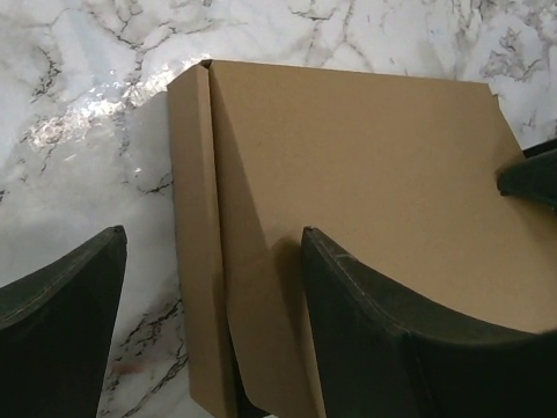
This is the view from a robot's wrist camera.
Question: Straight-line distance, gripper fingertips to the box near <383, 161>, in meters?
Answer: Approximately 0.088 meters.

